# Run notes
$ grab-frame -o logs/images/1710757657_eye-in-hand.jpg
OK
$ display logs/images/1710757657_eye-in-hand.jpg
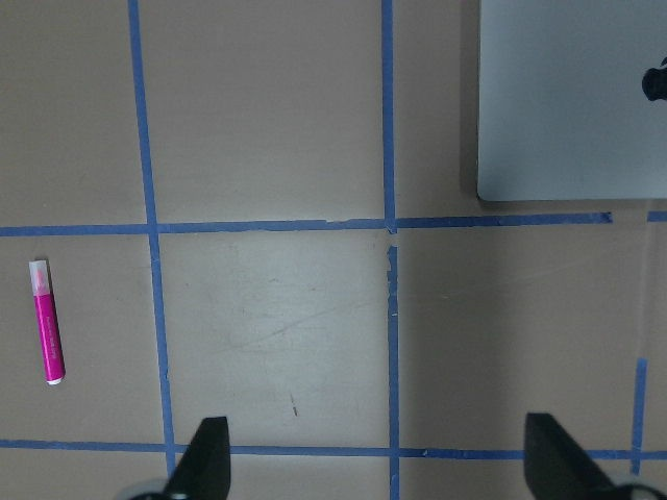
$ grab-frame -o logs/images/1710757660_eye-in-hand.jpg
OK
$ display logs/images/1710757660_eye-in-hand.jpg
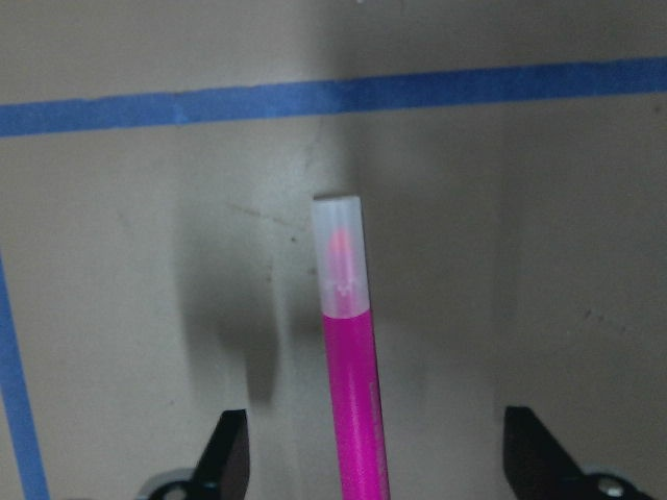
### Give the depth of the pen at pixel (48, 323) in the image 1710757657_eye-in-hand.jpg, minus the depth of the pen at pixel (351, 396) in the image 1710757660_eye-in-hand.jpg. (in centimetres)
34.8

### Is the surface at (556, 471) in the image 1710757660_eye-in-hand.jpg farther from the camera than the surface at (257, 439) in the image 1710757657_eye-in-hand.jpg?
nope

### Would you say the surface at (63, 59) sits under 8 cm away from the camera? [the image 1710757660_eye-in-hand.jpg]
nope

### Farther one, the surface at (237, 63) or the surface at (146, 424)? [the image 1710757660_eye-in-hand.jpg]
surface at (146, 424)

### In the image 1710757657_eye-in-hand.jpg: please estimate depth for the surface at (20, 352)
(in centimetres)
52.1

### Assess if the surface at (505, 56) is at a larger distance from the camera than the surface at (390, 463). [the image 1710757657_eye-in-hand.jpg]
nope

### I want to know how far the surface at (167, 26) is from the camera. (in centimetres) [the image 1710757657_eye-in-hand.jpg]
45.7

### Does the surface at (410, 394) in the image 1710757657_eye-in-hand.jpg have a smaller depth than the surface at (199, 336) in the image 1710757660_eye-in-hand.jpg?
nope

